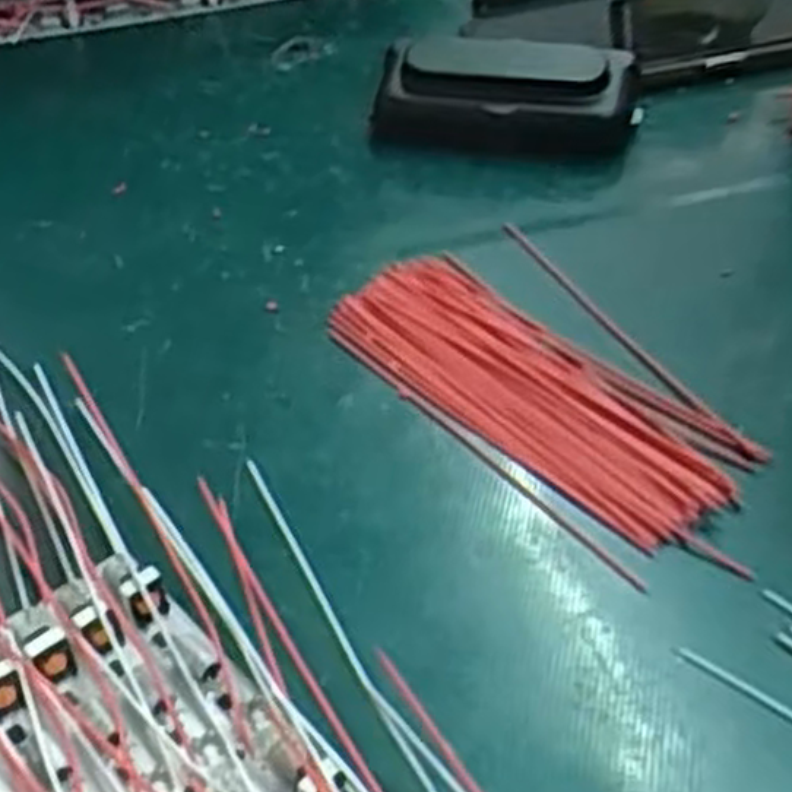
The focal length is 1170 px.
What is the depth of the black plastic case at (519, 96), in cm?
49.3
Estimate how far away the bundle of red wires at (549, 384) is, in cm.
37.4
